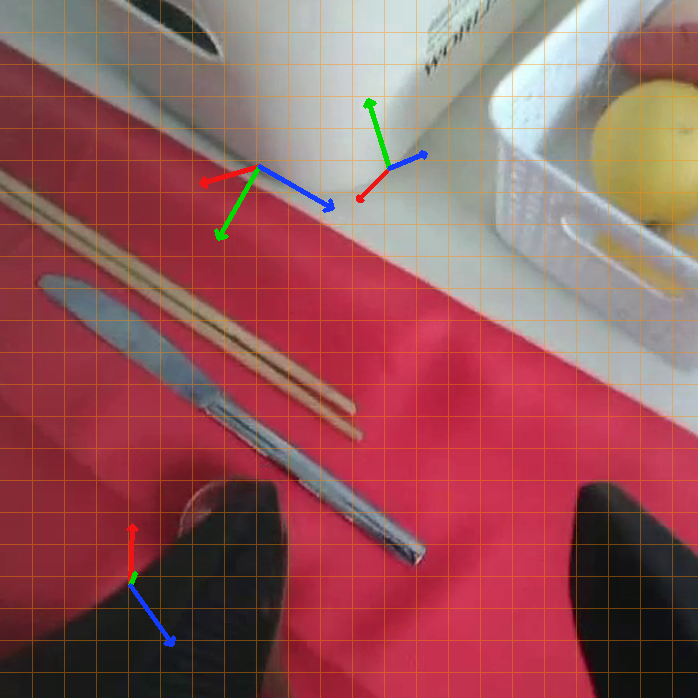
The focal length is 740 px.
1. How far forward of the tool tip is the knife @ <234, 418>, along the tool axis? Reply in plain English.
It's 180 millimeters.
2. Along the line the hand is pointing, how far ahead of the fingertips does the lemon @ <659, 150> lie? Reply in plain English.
209 millimeters forward.
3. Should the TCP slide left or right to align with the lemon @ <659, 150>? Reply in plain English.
It's right for the lemon @ <659, 150>.
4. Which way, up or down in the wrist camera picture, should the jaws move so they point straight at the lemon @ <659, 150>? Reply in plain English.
That's a move up.
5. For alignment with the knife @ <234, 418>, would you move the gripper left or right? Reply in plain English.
The answer is left.
